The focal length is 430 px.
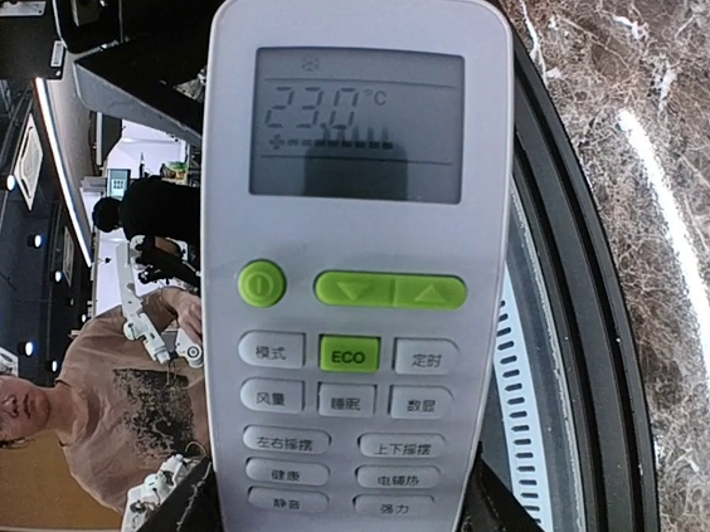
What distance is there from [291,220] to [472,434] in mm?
54

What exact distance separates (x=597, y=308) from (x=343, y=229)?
0.237 metres

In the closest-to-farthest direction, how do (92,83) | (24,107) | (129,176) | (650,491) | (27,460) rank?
1. (92,83)
2. (650,491)
3. (27,460)
4. (129,176)
5. (24,107)

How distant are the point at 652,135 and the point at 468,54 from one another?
21.3 centimetres

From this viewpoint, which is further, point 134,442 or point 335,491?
point 134,442

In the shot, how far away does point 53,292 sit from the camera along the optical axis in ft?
14.811

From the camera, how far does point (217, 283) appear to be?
74 millimetres

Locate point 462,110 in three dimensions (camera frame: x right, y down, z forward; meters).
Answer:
(0.019, -0.027, 0.069)

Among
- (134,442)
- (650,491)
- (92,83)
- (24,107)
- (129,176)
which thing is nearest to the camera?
(92,83)

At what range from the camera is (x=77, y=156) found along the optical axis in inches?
187.19

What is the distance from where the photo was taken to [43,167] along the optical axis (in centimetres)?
424.2

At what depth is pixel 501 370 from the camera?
1.050 feet

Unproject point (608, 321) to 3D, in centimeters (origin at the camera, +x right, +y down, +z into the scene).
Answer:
(16.1, 3.5, 24.1)

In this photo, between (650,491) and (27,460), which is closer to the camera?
(650,491)

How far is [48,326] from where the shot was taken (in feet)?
14.412

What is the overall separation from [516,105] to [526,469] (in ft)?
0.920

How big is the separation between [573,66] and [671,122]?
0.088m

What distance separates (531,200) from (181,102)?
10.24 inches

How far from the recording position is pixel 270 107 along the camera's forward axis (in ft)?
0.225

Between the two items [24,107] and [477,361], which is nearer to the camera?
[477,361]

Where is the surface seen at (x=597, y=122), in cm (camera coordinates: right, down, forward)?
(16.0, -9.3, 24.2)

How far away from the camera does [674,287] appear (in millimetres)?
198

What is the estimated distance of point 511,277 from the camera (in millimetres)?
314
